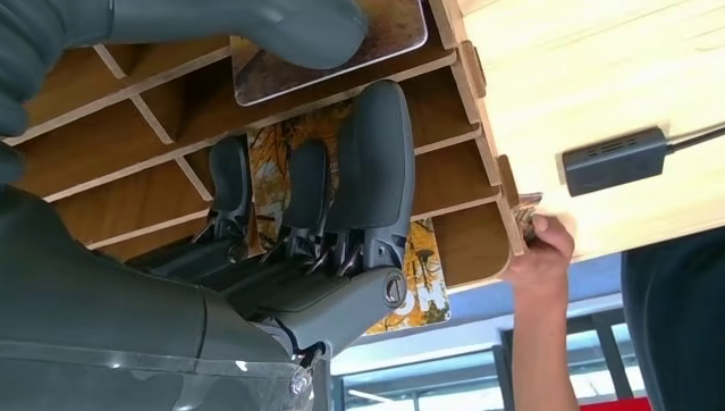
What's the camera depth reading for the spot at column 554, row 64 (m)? 0.302 metres
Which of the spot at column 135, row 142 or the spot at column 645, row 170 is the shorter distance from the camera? The spot at column 135, row 142
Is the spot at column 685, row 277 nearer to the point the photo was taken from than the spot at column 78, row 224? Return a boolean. False
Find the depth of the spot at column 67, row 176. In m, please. 0.173 metres
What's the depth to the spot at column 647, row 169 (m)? 0.386 metres
